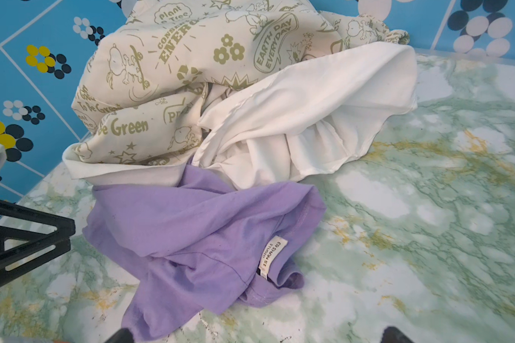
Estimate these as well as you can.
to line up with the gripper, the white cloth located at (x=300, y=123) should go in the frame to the left.
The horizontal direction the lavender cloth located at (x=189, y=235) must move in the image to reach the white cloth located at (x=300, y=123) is right.
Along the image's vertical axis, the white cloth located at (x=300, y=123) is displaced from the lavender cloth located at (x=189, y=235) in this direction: up.
